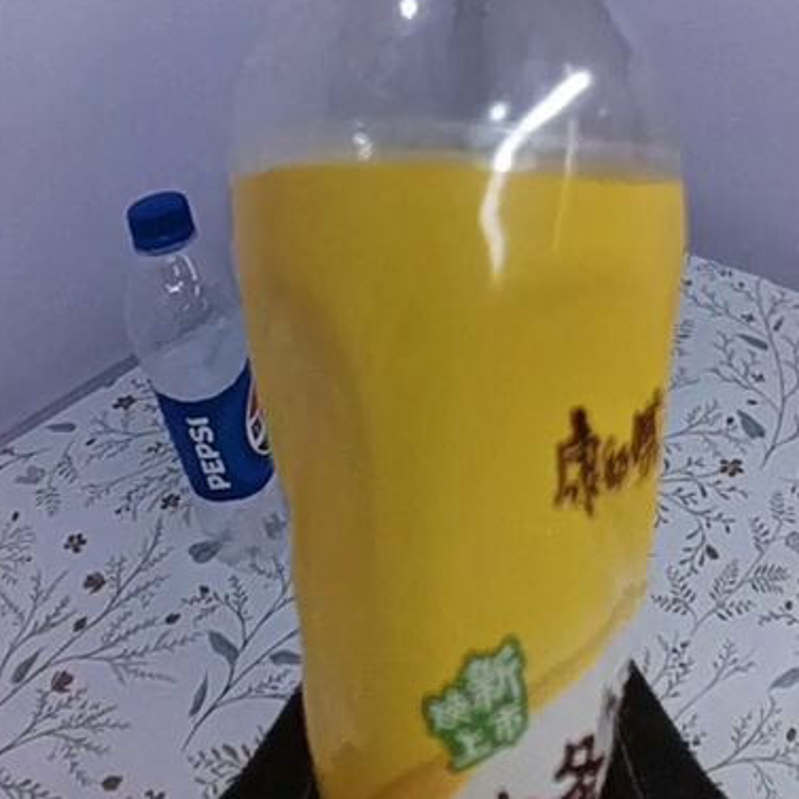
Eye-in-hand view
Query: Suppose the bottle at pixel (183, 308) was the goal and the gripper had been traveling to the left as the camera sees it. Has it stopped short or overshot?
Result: stopped short
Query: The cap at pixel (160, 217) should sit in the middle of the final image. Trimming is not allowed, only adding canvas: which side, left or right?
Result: left
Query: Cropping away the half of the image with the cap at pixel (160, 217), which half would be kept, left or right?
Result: right
